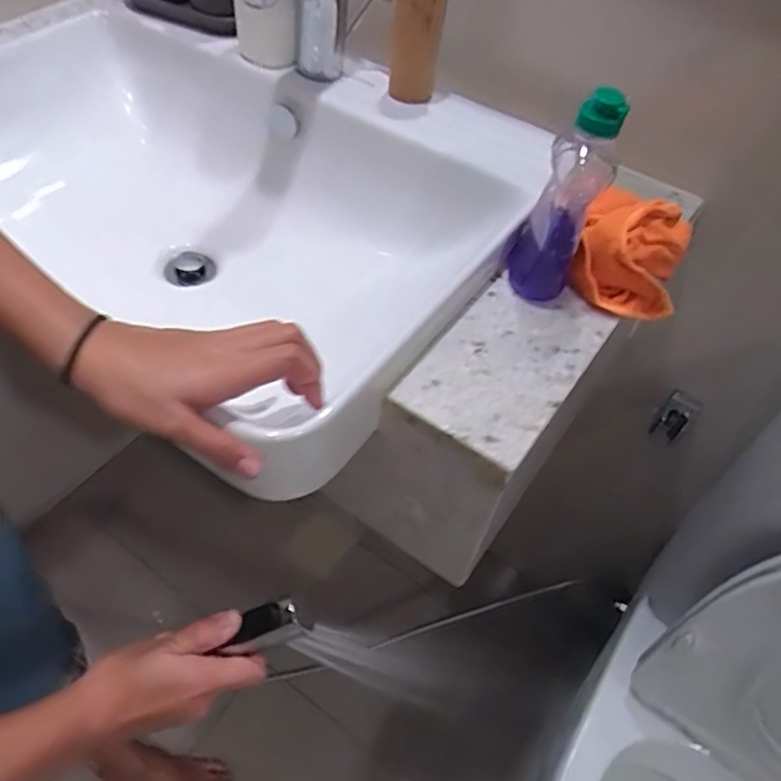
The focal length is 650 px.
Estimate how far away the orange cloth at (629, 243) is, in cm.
55.3
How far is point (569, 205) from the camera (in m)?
0.48
